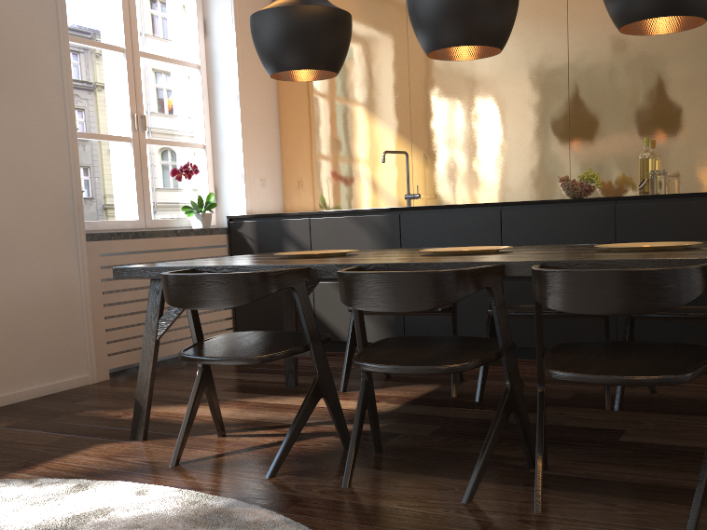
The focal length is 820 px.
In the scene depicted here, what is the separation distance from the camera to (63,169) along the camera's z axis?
4.40 meters

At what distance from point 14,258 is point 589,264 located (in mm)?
2938

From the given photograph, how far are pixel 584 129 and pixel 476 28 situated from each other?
2.34 metres

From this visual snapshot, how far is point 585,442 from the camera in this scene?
2.86 metres

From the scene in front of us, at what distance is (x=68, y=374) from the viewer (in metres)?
4.38

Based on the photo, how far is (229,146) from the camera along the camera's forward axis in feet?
18.9

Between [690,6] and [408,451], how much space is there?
172 centimetres

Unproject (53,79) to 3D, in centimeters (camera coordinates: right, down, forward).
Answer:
(-153, -94, 436)

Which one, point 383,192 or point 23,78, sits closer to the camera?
point 23,78

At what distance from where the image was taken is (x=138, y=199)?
519 cm

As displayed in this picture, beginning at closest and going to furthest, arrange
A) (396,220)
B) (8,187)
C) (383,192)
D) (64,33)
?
(8,187), (64,33), (396,220), (383,192)

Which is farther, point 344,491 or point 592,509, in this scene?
point 344,491

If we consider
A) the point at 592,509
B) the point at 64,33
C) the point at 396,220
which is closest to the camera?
the point at 592,509

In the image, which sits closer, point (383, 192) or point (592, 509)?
point (592, 509)

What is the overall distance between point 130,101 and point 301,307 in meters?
2.90

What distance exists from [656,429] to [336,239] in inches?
102

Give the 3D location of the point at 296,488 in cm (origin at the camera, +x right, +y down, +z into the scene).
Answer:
(-18, 69, 252)

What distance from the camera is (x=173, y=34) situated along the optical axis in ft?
166

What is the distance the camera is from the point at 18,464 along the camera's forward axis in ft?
9.74

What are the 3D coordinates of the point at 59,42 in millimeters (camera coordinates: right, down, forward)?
(-1512, -1142, 4403)

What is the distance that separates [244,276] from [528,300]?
2.34 meters

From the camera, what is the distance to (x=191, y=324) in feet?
9.89

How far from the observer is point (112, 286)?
4654mm
